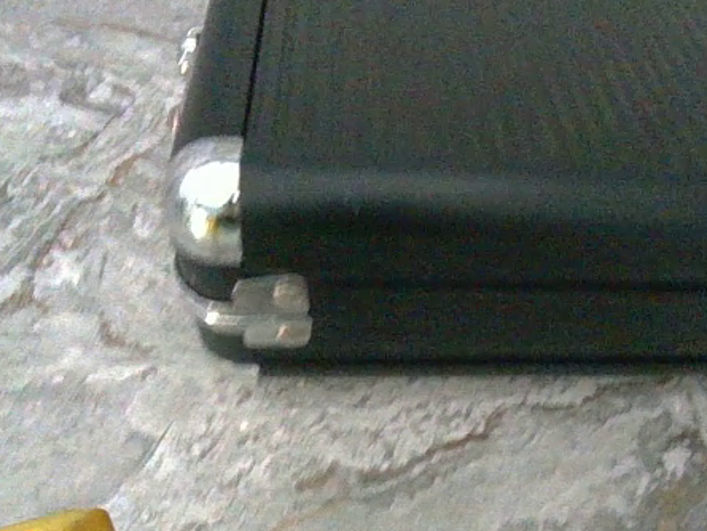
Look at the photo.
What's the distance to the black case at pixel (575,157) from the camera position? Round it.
approximately 12 cm
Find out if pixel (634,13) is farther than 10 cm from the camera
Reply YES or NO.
YES
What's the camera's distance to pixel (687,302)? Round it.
approximately 13 cm
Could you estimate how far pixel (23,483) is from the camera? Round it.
approximately 14 cm
